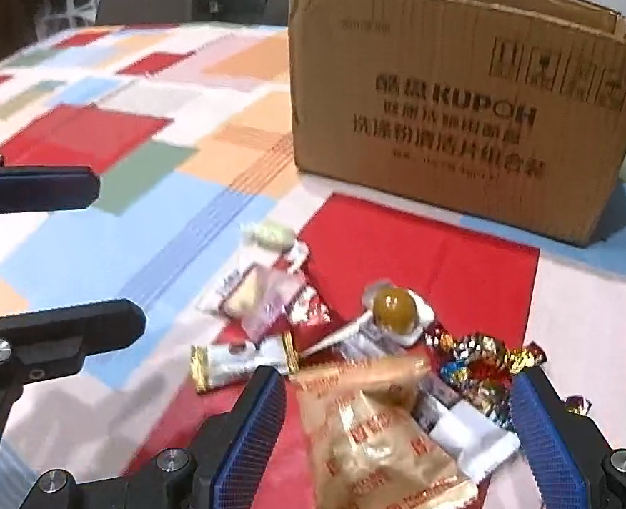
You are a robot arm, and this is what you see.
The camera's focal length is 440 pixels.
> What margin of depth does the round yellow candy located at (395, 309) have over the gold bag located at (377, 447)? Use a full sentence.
Along the optical axis, the round yellow candy located at (395, 309) is offset behind the gold bag located at (377, 447) by 7.6 cm.
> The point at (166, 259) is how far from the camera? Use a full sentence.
The z-distance from the camera to the point at (166, 259) is 29.0 cm.
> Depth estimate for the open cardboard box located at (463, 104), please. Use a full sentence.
The camera is separated from the open cardboard box located at (463, 104) by 24.8 cm.
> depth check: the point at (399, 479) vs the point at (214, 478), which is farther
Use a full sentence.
Between the point at (399, 479) and the point at (214, 478), the one lying at greater depth is the point at (399, 479).
